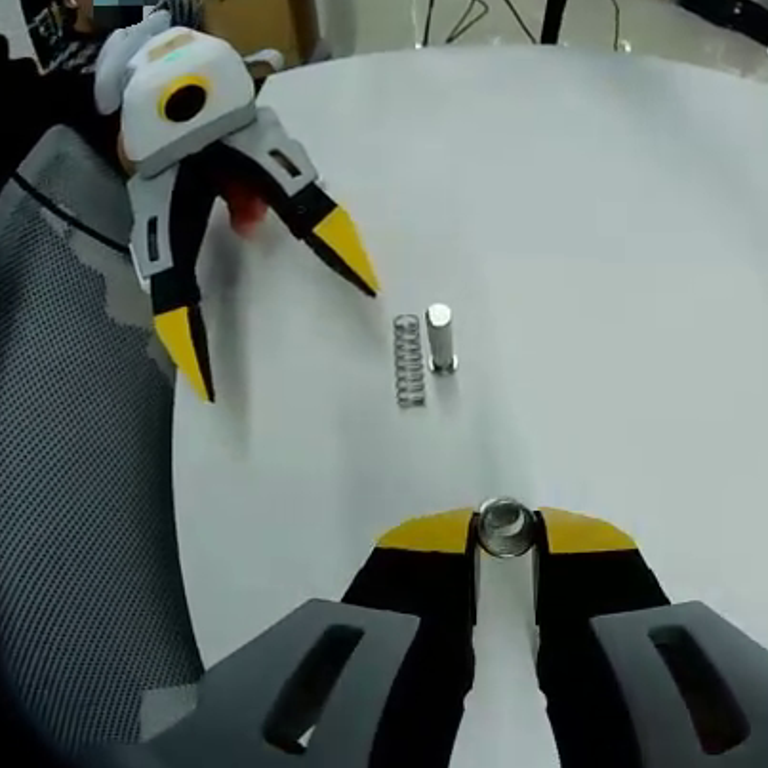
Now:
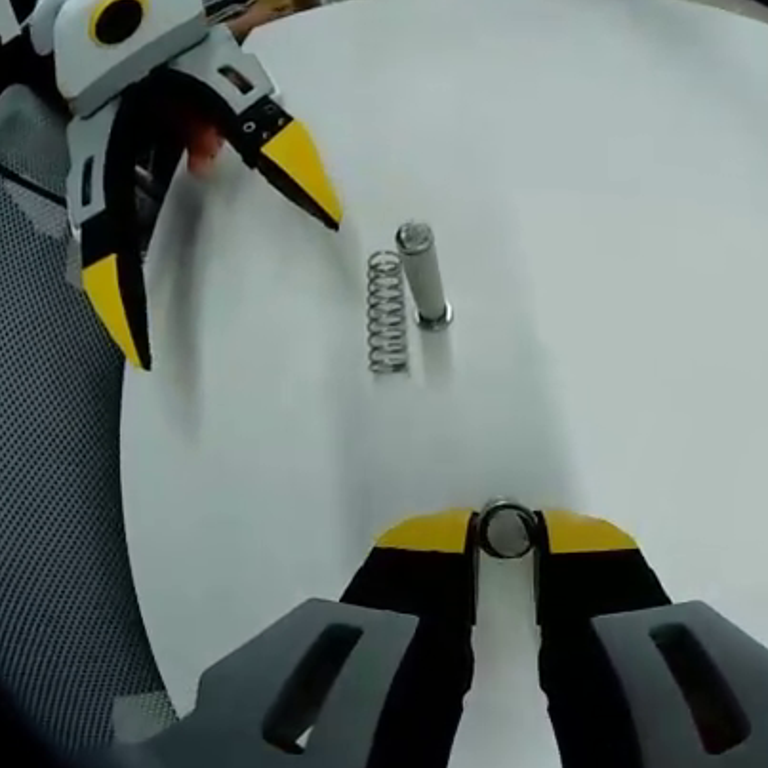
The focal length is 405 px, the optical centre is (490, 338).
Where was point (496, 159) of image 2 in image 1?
[493, 234]
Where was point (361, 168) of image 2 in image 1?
[382, 236]
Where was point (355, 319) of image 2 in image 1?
[385, 366]
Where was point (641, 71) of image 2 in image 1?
[620, 144]
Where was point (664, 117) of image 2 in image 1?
[636, 191]
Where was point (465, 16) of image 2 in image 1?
[468, 82]
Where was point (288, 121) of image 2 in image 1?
[333, 206]
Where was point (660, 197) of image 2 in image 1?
[625, 267]
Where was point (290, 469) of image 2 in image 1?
[332, 480]
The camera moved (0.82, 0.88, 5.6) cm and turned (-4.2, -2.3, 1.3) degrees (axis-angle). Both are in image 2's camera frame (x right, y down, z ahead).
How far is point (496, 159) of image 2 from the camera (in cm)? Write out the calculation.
In image 1: (493, 234)
Lens distortion: too large to triangulate
Estimated depth ≈ 21.2 cm
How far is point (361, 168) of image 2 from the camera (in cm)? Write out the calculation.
In image 1: (382, 236)
Lens distortion: too large to triangulate
Estimated depth ≈ 20.9 cm
